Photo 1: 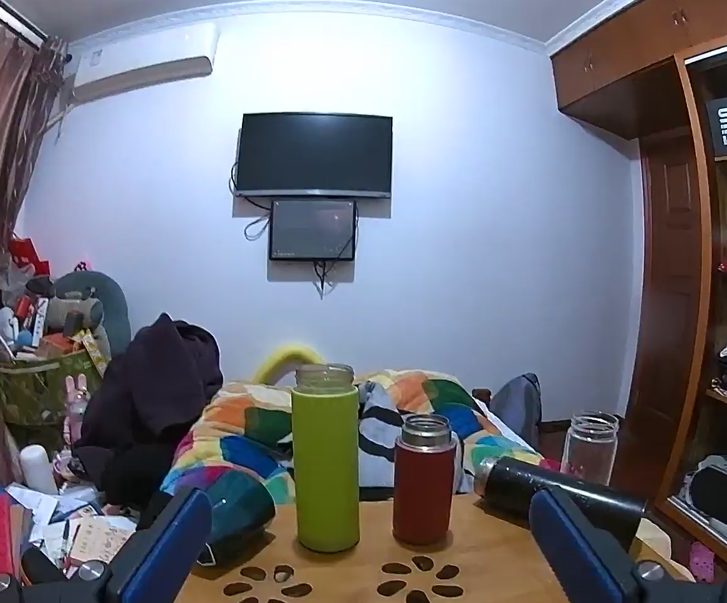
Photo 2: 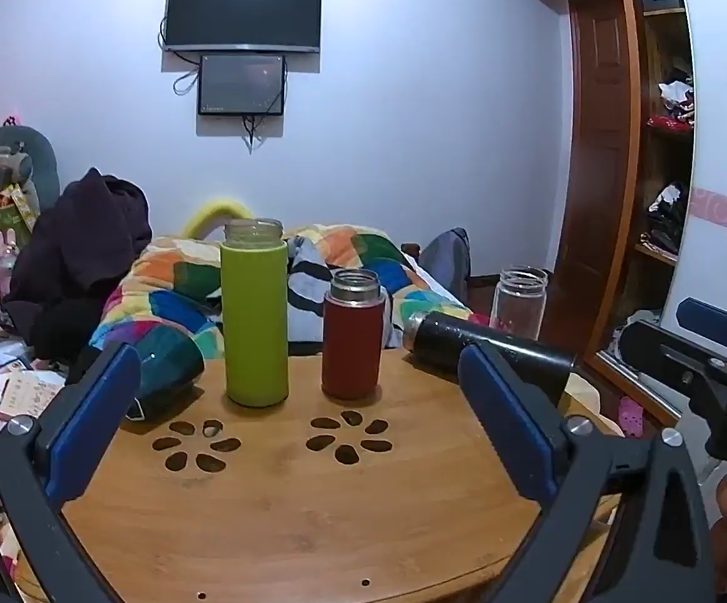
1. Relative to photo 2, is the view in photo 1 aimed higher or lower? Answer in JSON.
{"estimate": "higher"}
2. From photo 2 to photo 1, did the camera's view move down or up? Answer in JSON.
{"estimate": "up"}
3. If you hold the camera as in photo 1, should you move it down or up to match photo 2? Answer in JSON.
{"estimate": "down"}
